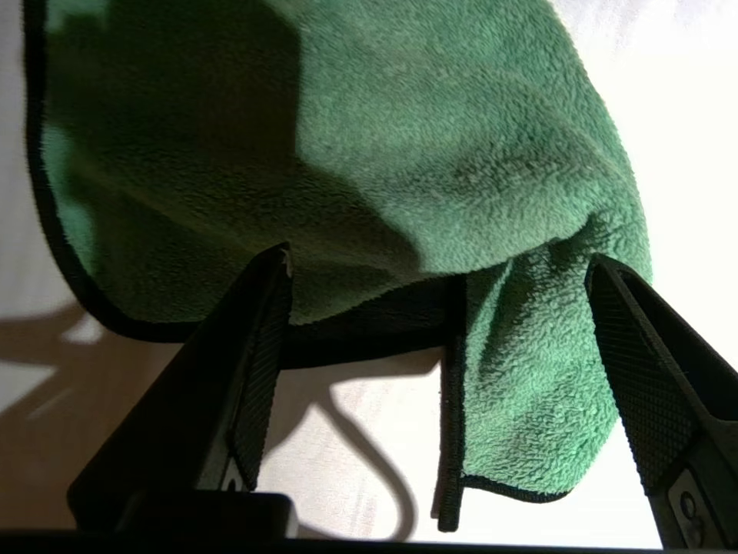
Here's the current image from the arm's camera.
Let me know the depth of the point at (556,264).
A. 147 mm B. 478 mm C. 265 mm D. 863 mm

A

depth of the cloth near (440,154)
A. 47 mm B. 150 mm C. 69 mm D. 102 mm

B

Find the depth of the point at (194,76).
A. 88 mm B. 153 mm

B

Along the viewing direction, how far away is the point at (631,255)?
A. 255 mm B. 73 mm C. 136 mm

C

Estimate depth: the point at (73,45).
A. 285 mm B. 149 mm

B

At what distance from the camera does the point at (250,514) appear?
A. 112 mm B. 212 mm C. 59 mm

C

